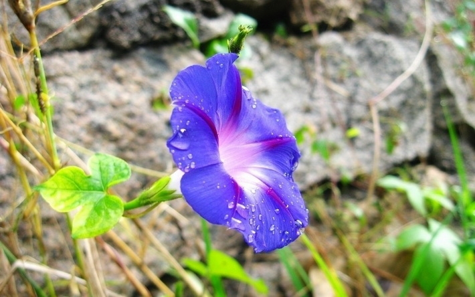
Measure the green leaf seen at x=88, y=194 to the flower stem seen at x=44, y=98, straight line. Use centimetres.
3.8

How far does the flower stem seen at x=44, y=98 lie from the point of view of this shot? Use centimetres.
21.3

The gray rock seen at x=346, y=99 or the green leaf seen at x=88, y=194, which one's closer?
green leaf

